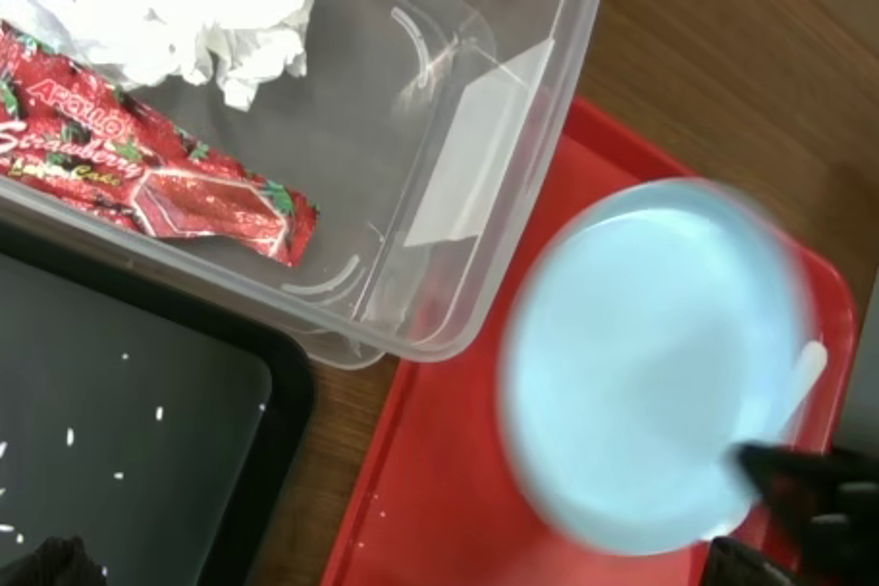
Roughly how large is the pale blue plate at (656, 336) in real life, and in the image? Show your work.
Actual span ≈ 19.7 cm
Opposite edges: (609, 549), (689, 180)
Span in the image = √((689 − 609)² + (549 − 180)²) = 378 px
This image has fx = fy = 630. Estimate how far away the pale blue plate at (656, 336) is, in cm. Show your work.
Depth = focal length × actual span ÷ span in the image = 630 × 19.7 ÷ 378 = 32.8 cm
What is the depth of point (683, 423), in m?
0.343
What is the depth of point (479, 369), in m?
0.318
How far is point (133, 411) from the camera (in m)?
0.257
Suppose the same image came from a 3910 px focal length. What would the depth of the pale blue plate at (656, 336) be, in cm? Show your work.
Depth = focal length × actual span ÷ span in the image = 3910 × 19.7 ÷ 378 = 203.8 cm
